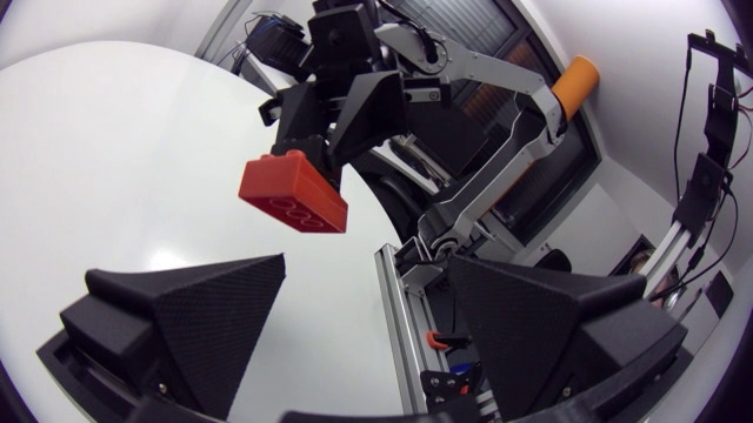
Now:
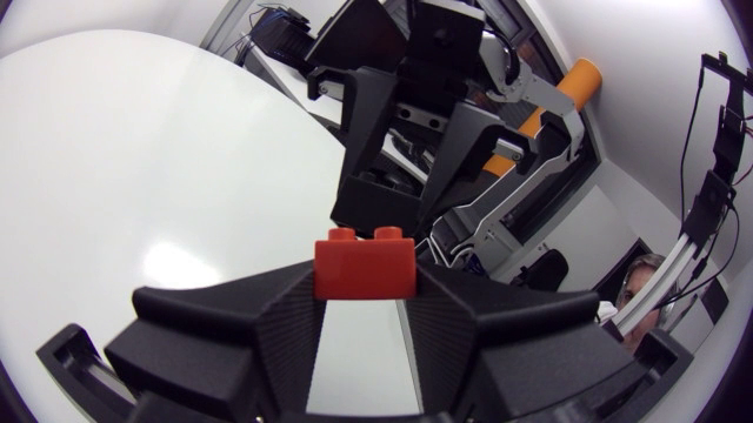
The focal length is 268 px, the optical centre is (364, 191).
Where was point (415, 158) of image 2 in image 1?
[417, 162]
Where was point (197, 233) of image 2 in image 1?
[186, 230]
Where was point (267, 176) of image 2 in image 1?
hidden
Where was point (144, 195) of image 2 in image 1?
[138, 196]
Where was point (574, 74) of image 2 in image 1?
[571, 72]
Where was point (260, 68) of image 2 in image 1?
[256, 76]
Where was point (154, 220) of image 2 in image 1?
[147, 218]
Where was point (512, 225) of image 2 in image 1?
[514, 226]
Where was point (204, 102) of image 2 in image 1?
[197, 110]
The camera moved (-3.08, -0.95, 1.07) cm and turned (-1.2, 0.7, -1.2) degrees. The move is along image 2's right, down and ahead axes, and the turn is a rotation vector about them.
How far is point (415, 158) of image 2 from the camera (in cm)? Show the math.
In image 1: (417, 162)
Lens distortion: small
With the camera's turn undone = (417, 162) rotated by (1.2, -0.7, 1.2) degrees = (414, 157)
Shift in x = 414 − 415 = -1 px, too small to triangulate
Estimated depth ≈ 171.0 cm
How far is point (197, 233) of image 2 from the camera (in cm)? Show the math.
In image 1: (186, 230)
Lens distortion: too large to triangulate
Estimated depth ≈ 25.7 cm
